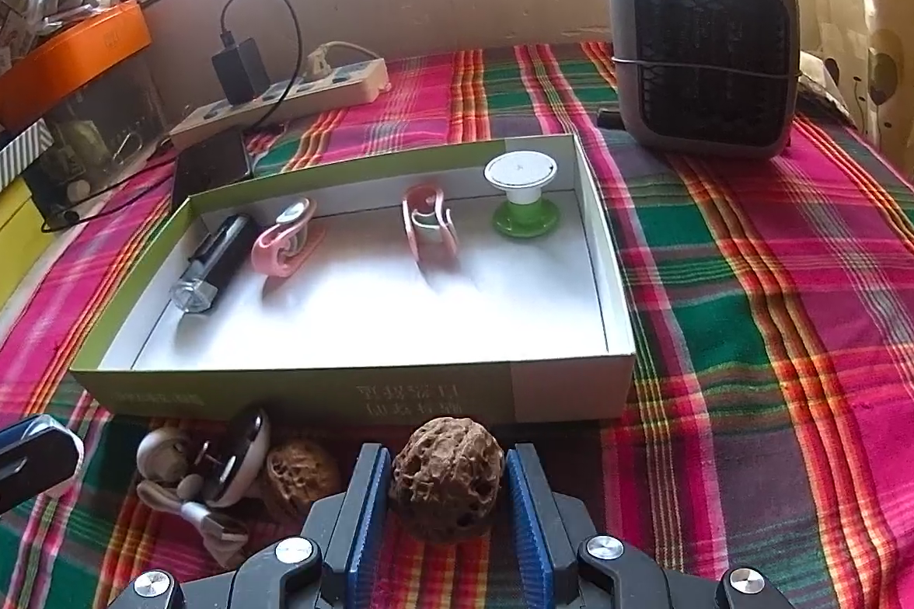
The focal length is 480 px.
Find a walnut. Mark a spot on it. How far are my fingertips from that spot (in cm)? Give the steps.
Where the fingertips would meet: at (446, 469), depth ~ 12.9 cm
Walnut: at (448, 474), depth ~ 10.4 cm
Forward = object depth - fingertip depth = 10.4 - 12.9 = -2.5 cm
Right of the fingertips ~ 0.0 cm
Down from the fingertips ~ -0.6 cm
Distance = sqrt(forward**2 + right**2 + down**2) = sqrt((-2.5)**2 + 0.0**2 + (-0.6)**2) = 2.6 cm
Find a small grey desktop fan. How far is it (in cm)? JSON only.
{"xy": [707, 25], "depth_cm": 19.2}
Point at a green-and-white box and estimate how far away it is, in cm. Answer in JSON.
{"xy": [517, 333], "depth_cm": 19.0}
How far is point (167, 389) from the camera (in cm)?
17.2
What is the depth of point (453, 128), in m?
0.33
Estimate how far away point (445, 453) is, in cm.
10.7
